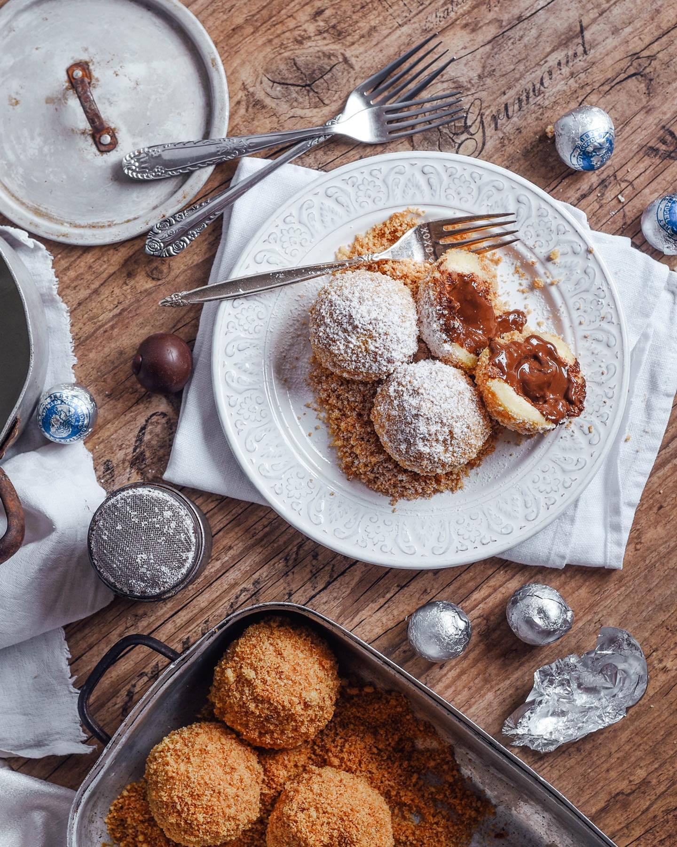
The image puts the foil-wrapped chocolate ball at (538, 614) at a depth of 18.9 in.
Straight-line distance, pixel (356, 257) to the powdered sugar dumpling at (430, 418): 3.9 in.
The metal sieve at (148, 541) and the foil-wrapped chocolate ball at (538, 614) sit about 8.2 in from each other.
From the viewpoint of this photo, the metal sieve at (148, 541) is 18.2 in away.
